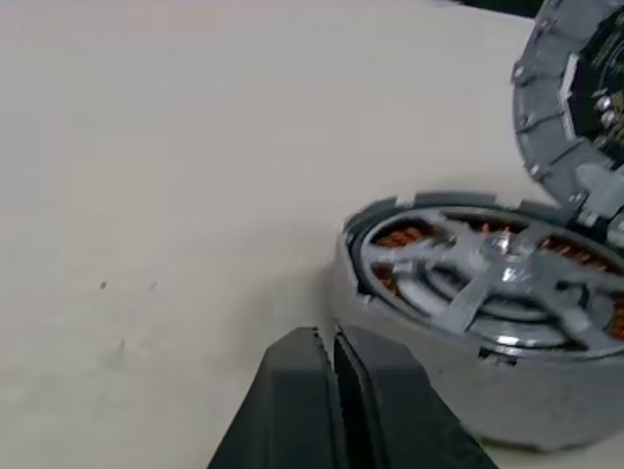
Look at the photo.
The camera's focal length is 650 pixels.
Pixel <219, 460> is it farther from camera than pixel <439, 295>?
No
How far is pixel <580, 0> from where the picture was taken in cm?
19.4
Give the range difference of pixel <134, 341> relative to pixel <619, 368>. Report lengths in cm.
2.9
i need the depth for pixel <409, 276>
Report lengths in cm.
19.0
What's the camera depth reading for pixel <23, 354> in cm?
17.6
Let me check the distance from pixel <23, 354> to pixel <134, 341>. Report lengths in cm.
3.1
